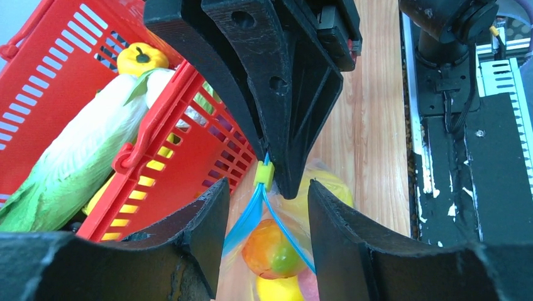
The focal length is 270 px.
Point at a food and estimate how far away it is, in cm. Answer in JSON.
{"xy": [139, 59], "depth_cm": 42.0}
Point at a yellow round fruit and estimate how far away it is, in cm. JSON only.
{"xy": [287, 290], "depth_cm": 32.2}
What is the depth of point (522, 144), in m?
0.321
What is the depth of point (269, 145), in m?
0.140
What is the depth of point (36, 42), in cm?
37.2
